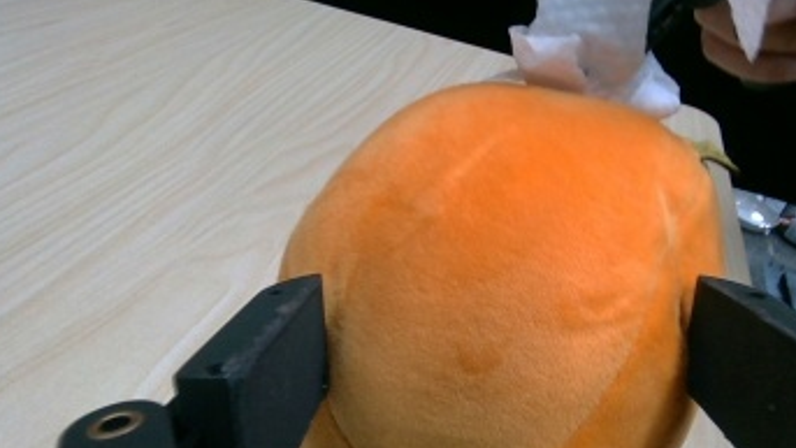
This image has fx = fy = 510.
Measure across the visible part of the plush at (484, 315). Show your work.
Physical size ≈ 6.8 cm
Edges: (326, 315), (688, 315)
Apparent size = 688 - 326 = 362 px
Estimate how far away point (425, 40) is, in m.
0.438
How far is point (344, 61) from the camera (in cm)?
37.9
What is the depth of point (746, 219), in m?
1.522
